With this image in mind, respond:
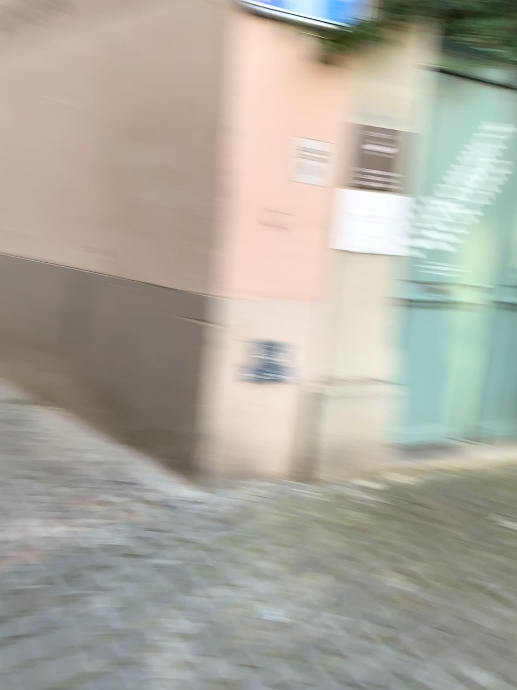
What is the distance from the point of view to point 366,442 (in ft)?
9.41

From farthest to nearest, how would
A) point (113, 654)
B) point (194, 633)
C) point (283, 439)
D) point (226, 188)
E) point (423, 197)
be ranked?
1. point (423, 197)
2. point (283, 439)
3. point (226, 188)
4. point (194, 633)
5. point (113, 654)

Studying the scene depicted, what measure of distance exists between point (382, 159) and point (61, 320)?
5.77ft

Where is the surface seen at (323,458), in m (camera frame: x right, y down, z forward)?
(0.32, 0.60, 2.83)

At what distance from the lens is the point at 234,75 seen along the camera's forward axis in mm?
2438

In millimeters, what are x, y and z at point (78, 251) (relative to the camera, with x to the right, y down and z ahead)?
(-888, -429, 2830)

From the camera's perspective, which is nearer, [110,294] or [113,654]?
[113,654]

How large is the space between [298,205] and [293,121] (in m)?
0.36

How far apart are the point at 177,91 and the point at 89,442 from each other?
1.74 metres

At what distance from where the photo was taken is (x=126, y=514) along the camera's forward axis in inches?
94.4

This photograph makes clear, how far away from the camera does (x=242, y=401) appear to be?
9.14ft

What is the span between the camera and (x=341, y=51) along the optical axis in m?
2.50

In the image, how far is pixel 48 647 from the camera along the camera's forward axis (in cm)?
167

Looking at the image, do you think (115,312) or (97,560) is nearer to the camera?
(97,560)

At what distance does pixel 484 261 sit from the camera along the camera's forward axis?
3.07 metres

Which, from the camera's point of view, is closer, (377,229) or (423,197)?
(377,229)

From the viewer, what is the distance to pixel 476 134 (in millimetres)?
3008

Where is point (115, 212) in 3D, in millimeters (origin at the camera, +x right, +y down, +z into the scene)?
(-655, -575, 2643)

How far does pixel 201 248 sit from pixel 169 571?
134 cm

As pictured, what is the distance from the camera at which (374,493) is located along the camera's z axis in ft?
9.06

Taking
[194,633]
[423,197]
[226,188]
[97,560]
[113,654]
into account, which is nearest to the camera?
[113,654]

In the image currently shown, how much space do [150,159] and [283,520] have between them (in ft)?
5.43

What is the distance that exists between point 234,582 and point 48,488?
103 cm
